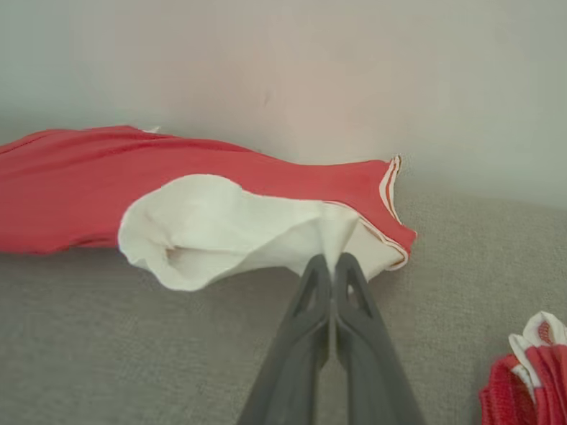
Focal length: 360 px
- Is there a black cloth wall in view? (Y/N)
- N
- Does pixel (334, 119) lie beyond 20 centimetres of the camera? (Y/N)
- Y
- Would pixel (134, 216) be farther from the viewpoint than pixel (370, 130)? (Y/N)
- N
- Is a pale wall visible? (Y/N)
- Y
